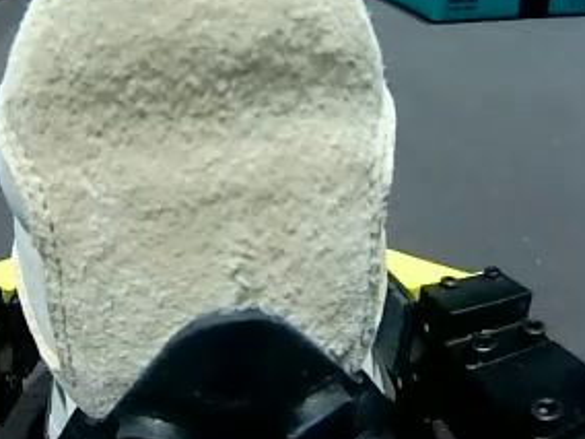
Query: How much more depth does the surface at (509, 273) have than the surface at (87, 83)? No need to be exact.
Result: Roughly 5 in
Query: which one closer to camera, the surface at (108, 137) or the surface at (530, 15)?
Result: The surface at (108, 137)
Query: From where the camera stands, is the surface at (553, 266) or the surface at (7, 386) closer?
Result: The surface at (7, 386)
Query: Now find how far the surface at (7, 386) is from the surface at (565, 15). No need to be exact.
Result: Roughly 24 in
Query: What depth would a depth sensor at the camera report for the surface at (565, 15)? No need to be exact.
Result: Roughly 17 in
